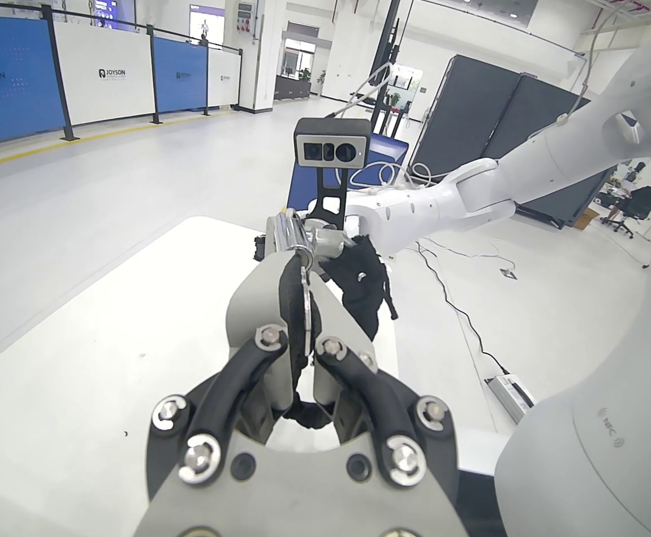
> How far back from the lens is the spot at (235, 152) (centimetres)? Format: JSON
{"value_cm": 328.5}
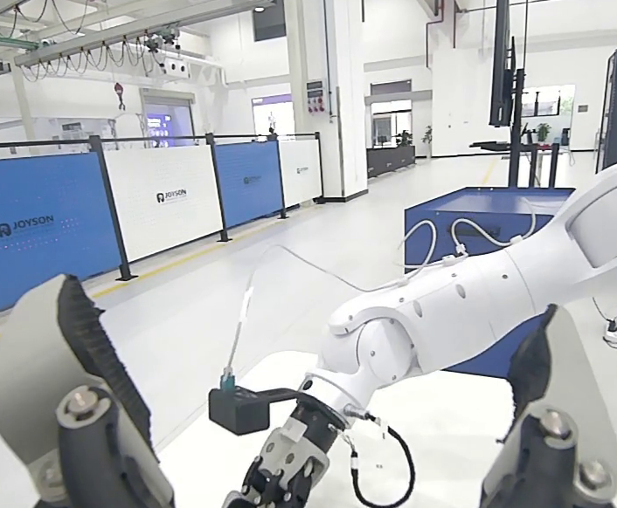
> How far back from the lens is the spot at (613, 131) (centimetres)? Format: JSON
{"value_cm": 312.6}
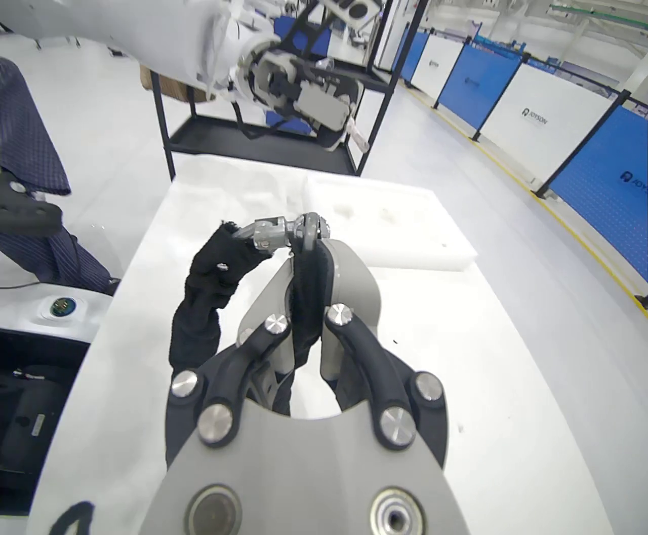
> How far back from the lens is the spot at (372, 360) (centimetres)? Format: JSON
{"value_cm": 7.2}
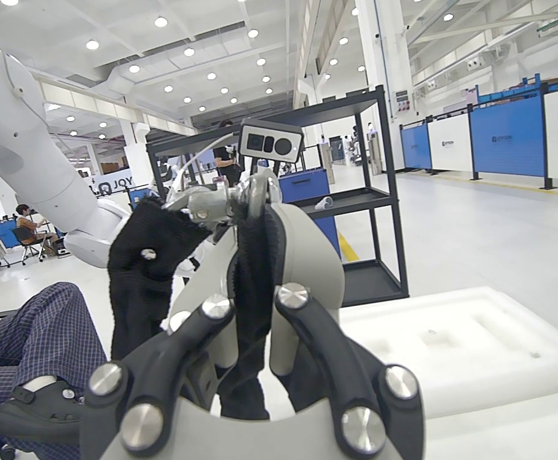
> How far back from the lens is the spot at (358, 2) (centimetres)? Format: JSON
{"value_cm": 390.7}
